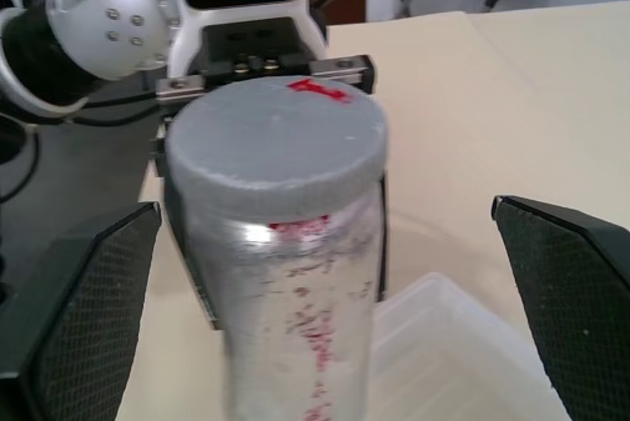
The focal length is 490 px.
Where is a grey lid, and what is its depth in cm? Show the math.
Position in the image: (263, 150)
Opposite edges: (167, 149), (386, 149)
Span in pixels = 386 - 167 = 219 px
Real span ≈ 4.4 cm
Depth = focal length · real span / span in pixels = 490 · 4.4 / 219 = 9.8 cm
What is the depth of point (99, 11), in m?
0.234
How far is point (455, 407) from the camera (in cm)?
25.0
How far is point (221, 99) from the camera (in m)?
0.117
